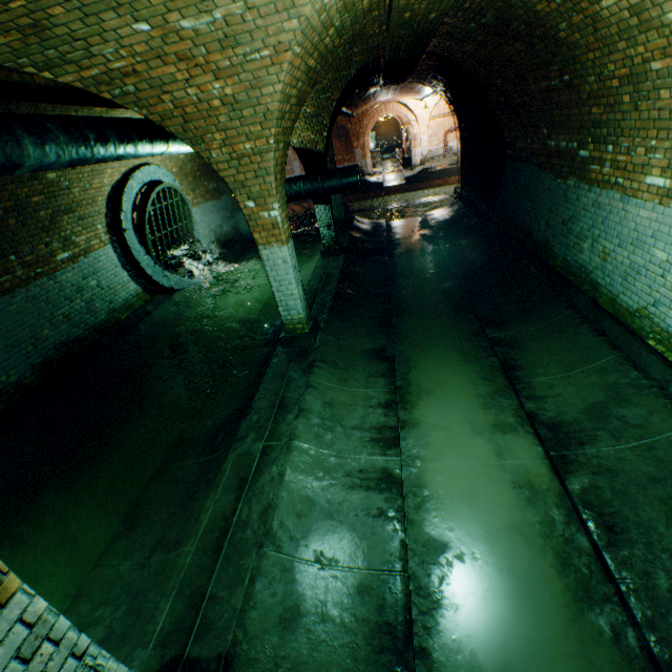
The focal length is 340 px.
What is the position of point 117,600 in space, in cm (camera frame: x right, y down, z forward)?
(-211, 255, 324)

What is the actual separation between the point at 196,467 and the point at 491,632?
142 inches

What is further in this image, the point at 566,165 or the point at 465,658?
the point at 566,165

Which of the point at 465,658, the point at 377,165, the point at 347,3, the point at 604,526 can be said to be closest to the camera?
the point at 465,658

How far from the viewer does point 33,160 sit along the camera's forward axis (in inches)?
155

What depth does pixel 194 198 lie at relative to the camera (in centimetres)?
1178

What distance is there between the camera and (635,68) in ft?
11.7

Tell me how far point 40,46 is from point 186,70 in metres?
1.20

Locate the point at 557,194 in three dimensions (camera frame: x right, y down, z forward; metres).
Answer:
(3.92, -2.51, 5.96)

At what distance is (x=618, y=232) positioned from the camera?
4457 mm

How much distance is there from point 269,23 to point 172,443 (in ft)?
17.6

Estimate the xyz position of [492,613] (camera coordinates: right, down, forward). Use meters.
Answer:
(1.30, 2.30, 2.78)

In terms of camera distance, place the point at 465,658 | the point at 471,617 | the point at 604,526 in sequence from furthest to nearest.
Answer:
the point at 604,526, the point at 471,617, the point at 465,658

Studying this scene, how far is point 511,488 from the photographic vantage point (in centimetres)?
364

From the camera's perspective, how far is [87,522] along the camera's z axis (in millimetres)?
4270

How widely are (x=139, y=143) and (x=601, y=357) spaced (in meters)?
7.83

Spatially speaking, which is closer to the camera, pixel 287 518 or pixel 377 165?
pixel 287 518

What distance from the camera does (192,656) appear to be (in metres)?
2.51

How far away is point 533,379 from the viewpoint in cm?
478

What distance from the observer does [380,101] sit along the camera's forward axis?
2159 centimetres

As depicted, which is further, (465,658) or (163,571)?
(163,571)

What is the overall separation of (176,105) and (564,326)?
617 centimetres

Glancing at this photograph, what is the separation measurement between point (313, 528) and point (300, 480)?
20.9 inches
